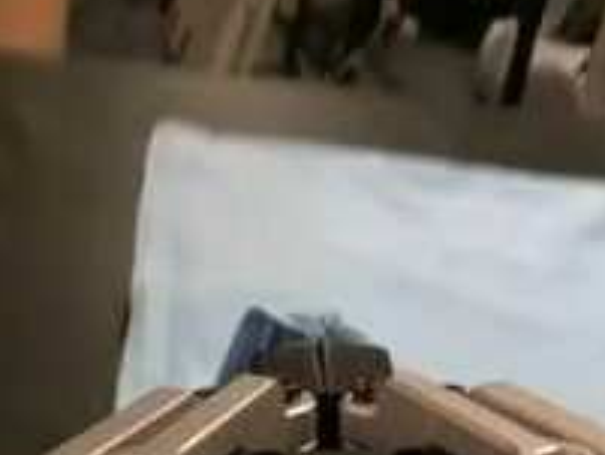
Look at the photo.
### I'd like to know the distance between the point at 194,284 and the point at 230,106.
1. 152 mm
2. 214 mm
2. 214 mm

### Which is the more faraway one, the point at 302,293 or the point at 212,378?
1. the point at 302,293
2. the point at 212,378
1. the point at 302,293

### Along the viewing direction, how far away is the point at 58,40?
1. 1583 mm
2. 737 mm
1. 1583 mm

